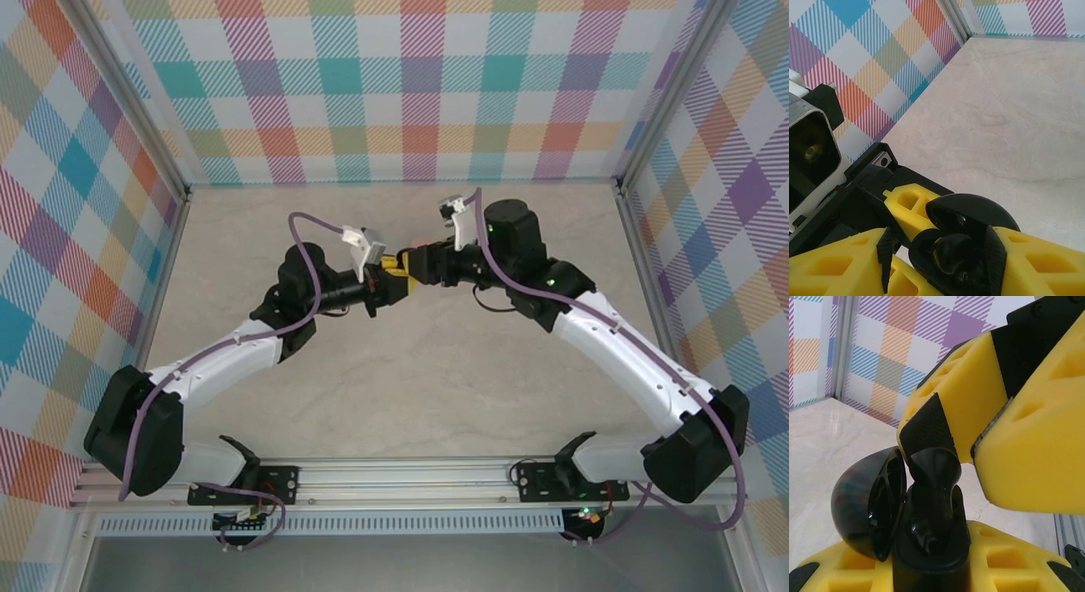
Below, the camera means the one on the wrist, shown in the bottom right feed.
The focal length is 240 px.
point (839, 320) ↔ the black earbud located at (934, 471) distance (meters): 0.760
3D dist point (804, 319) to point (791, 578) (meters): 0.688
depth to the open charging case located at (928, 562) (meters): 0.065
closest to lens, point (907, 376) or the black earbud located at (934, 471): black earbud located at (934, 471)
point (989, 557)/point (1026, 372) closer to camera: point (989, 557)
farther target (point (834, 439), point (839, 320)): point (839, 320)
